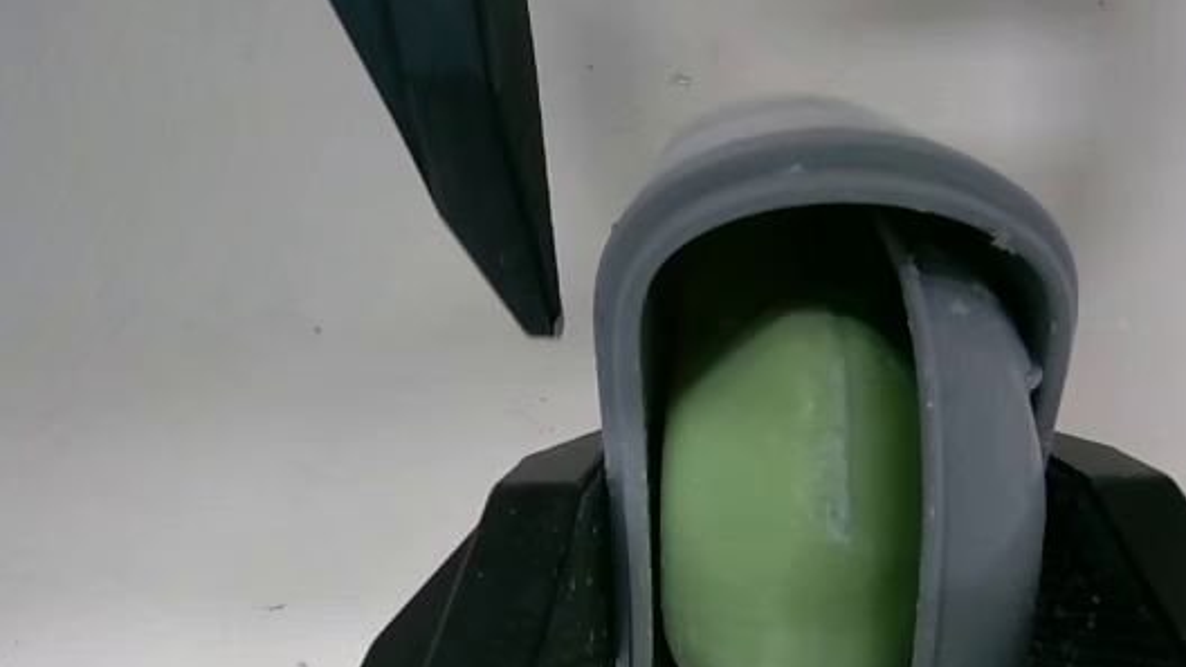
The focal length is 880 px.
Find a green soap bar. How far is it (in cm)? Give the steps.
Pixel: (791, 495)
Endpoints: (661, 543), (917, 543)
Size in pixels = 917 − 661 = 256 px
Physical size ≈ 2.1 cm
Depth = focal length × physical size / size in pixels = 880 × 2.1 / 256 = 7.2 cm
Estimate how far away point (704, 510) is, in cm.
7.1
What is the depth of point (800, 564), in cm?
6.6
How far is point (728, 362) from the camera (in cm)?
7.1
